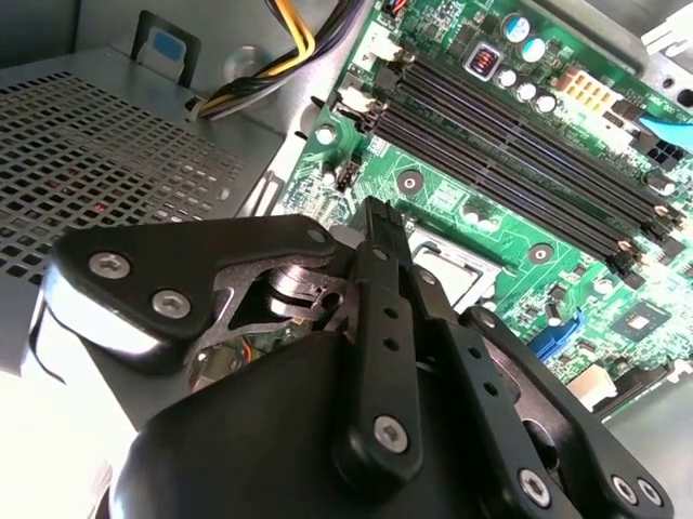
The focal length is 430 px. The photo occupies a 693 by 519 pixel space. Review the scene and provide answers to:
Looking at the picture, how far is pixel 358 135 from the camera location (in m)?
0.186

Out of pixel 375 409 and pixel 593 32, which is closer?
pixel 375 409

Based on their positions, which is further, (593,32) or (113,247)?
(593,32)

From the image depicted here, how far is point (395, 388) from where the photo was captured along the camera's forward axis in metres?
0.074

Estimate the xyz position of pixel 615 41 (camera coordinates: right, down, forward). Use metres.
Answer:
(0.106, -0.085, 0.167)

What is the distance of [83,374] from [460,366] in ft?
0.224

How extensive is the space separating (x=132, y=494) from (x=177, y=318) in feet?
0.088

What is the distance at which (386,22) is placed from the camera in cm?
16.1

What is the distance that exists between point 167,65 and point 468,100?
129mm

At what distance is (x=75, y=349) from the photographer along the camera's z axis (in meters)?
0.069

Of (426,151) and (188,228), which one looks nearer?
(188,228)

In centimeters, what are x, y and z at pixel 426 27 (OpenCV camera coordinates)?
(3.1, -8.7, 16.2)

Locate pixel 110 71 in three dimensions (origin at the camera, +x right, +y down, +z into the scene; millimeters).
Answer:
(-92, -73, 167)

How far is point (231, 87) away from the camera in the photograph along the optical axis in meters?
0.162

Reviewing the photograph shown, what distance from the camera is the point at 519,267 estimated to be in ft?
0.708

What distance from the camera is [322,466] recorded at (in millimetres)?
62

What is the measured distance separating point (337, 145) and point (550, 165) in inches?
3.61

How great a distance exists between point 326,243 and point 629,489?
8.4 cm

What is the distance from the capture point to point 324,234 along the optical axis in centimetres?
12.0

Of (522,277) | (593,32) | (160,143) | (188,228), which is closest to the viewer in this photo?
(188,228)

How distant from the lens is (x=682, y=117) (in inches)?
6.72

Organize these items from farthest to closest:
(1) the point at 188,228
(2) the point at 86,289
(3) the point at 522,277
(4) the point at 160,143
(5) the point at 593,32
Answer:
(3) the point at 522,277 → (5) the point at 593,32 → (4) the point at 160,143 → (1) the point at 188,228 → (2) the point at 86,289

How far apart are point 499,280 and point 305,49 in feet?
0.485
